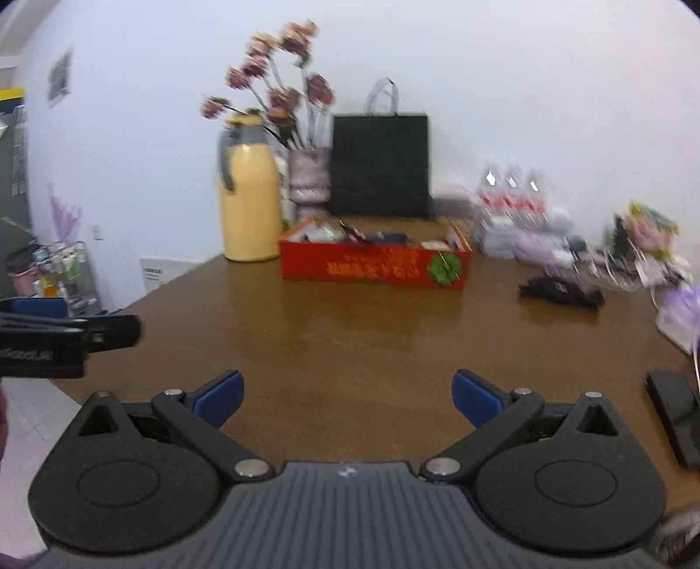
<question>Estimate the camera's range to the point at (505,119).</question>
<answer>Roughly 68.8 centimeters from the viewpoint.</answer>
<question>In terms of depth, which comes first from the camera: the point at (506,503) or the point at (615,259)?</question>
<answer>Going with the point at (506,503).</answer>
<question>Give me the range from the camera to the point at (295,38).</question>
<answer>Roughly 49.2 centimeters.</answer>
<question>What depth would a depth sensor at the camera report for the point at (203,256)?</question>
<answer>The depth is 114.5 centimeters.</answer>
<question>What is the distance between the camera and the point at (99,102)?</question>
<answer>I'd estimate 100.8 centimeters.</answer>
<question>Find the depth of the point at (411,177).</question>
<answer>About 72.9 centimeters from the camera.</answer>
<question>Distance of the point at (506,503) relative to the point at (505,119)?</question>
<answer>The distance is about 89.0 centimeters.</answer>
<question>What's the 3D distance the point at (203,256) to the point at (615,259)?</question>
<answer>About 134.8 centimeters, straight-line.</answer>
